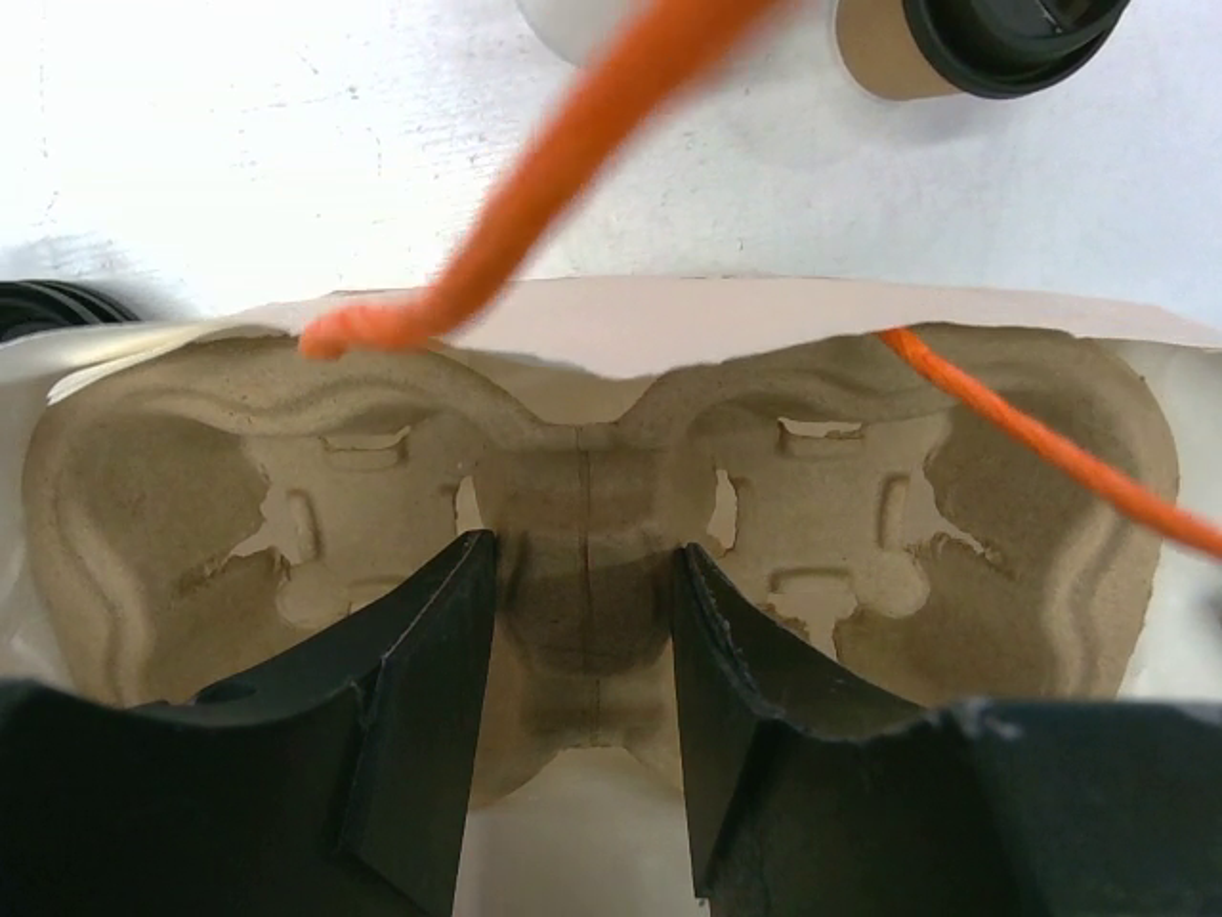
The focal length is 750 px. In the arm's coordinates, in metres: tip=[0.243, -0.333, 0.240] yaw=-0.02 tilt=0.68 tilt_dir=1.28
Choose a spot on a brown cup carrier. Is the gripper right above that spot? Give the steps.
Brown cup carrier: pixel (235, 491)
Spot straight below the gripper: (581, 553)
Offset right in the picture ≈ -0.072 m
Offset up in the picture ≈ 0.009 m
Picture right, in the arm's axes = (cos(yaw), sin(yaw)) = (cos(-0.02), sin(-0.02)) = (1.000, -0.020)
Picture up, in the arm's axes = (-sin(yaw), cos(yaw)) = (0.020, 1.000)
Move = offset right * picture right + offset up * picture up = -0.072 * (1.000, -0.020) + 0.009 * (0.020, 1.000) = (-0.072, 0.010) m
New position = tip + move = (0.243, -0.333) + (-0.072, 0.010) = (0.171, -0.323) m
Length of the move = sqrt((-0.072)^2 + 0.010^2) = 0.073 m
Lined up (within 0.02 m)? 0.073 >= 0.02, so no
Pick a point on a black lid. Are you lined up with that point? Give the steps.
Black lid: pixel (999, 48)
Spot straight below the gripper: (581, 553)
Offset right in the picture ≈ 0.166 m
Offset up in the picture ≈ 0.133 m
Picture right, in the arm's axes = (cos(yaw), sin(yaw)) = (cos(-0.02), sin(-0.02)) = (1.000, -0.020)
Picture up, in the arm's axes = (-sin(yaw), cos(yaw)) = (0.020, 1.000)
Move = offset right * picture right + offset up * picture up = 0.166 * (1.000, -0.020) + 0.133 * (0.020, 1.000) = (0.169, 0.130) m
New position = tip + move = (0.243, -0.333) + (0.169, 0.130) = (0.412, -0.203) m
Length of the move = sqrt(0.169^2 + 0.130^2) = 0.213 m
Lined up (within 0.02 m)? 0.213 >= 0.02, so no
